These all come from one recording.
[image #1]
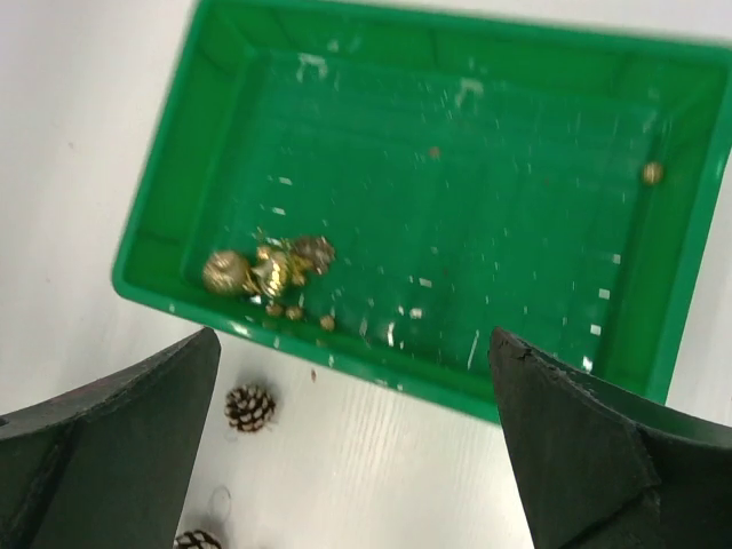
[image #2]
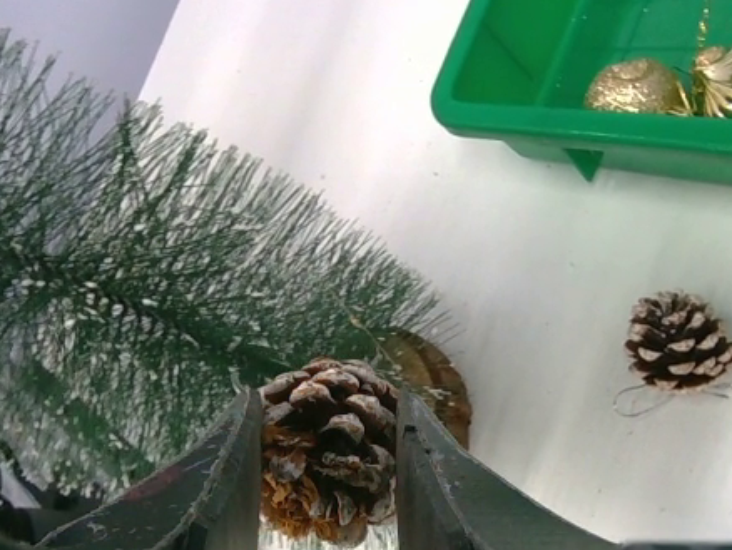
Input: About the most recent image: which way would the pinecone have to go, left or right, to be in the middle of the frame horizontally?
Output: Left.
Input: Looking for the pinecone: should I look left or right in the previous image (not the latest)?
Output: Left.
